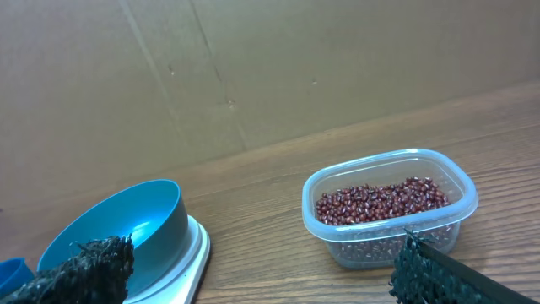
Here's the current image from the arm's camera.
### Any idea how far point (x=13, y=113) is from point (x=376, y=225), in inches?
I get 34.5 in.

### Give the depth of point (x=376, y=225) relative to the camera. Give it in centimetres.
Point (x=376, y=225) sits about 23.5 cm away.

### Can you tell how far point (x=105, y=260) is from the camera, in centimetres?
Approximately 7.8 cm.

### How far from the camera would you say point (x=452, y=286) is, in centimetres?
Approximately 6.9 cm.

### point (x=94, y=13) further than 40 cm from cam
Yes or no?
yes

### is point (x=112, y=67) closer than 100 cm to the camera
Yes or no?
yes

